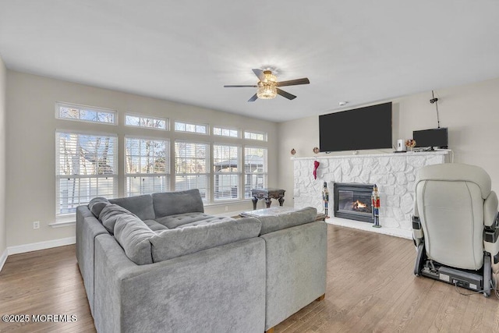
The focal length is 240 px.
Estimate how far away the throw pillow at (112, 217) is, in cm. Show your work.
Edge pixels: (106, 229), (128, 210)
Physical size ≈ 27.9 cm
Size in the image = √((128 - 106)² + (229 - 210)²) = 29 px
Distance = focal length · physical size / size in the image = 240 · 27.9 / 29 = 230.9 cm
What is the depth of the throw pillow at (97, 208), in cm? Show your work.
Edge pixels: (104, 197), (91, 213)
Physical size ≈ 22.6 cm
Size in the image = √((104 - 91)² + (213 - 197)²) = 21 px
Distance = focal length · physical size / size in the image = 240 · 22.6 / 21 = 258.3 cm
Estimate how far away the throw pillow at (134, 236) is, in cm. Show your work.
Edge pixels: (134, 215), (134, 263)
Physical size ≈ 29.4 cm
Size in the image = 263 - 215 = 48 px
Distance = focal length · physical size / size in the image = 240 · 29.4 / 48 = 147.0 cm
